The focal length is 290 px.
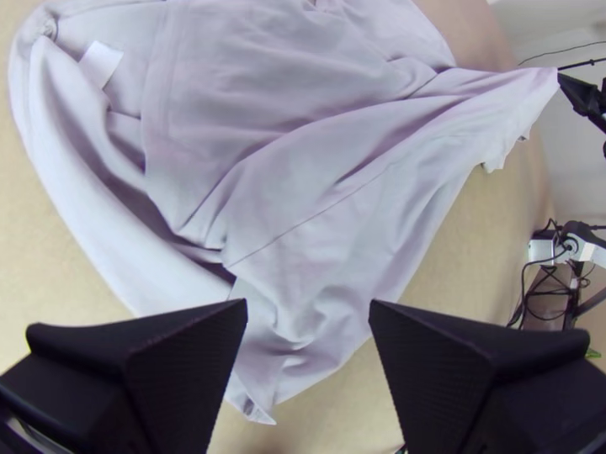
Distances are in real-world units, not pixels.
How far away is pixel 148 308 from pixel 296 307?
0.106m

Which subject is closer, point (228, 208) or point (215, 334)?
point (215, 334)

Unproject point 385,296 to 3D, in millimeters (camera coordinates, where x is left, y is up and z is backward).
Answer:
(-79, -66, -264)

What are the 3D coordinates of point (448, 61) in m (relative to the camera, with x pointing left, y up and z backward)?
(-0.192, 0.222, -0.307)

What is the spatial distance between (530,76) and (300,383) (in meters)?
0.487

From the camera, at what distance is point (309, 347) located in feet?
0.736

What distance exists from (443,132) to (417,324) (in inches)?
9.48

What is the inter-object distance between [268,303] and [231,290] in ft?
0.098

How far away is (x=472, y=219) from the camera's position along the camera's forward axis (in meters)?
0.346

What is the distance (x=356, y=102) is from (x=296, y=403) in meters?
0.272

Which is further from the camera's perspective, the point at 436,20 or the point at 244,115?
the point at 436,20

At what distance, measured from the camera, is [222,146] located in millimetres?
192

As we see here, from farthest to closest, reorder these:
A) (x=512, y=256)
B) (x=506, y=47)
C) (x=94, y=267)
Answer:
(x=506, y=47)
(x=512, y=256)
(x=94, y=267)

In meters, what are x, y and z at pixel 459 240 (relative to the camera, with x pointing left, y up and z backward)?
(-0.197, -0.017, -0.329)

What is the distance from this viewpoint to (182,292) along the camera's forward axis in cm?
17.9

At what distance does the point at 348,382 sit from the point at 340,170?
0.193m

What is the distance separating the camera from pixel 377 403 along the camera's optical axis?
0.264 metres

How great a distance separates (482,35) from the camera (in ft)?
1.418

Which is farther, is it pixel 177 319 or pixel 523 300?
pixel 523 300

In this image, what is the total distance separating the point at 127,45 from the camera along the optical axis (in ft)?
0.500

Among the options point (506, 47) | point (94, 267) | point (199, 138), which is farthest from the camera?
point (506, 47)

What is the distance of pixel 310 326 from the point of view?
22.4 centimetres

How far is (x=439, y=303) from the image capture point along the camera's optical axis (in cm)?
30.8
